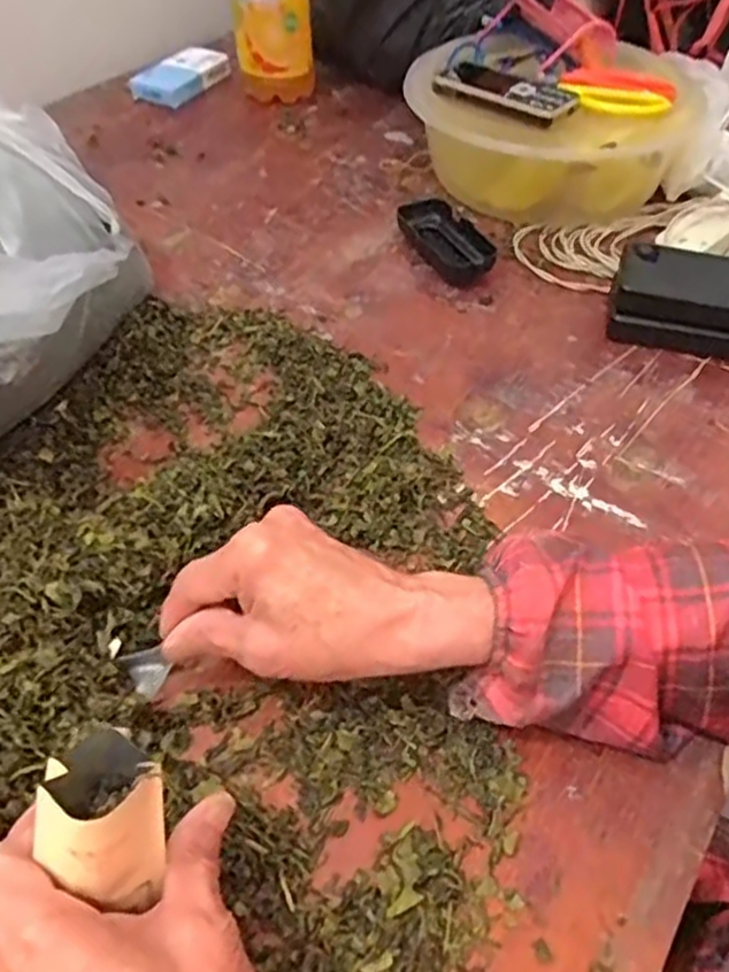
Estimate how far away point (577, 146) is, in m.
0.708
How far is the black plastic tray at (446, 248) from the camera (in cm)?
68.4
